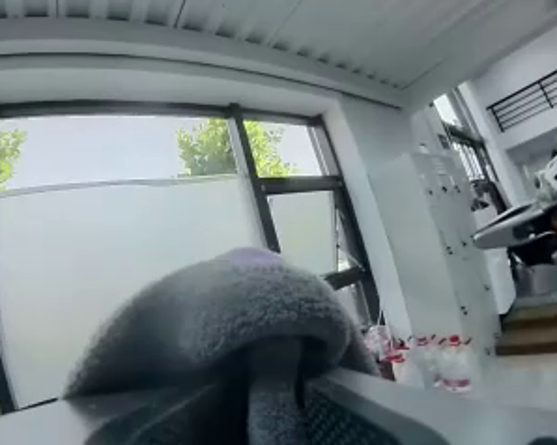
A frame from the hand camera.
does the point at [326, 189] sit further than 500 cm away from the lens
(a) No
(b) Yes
(a) No
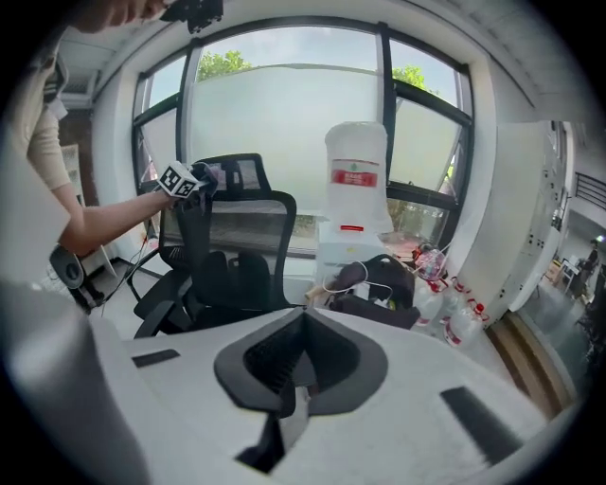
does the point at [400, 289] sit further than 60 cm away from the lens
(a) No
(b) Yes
(a) No
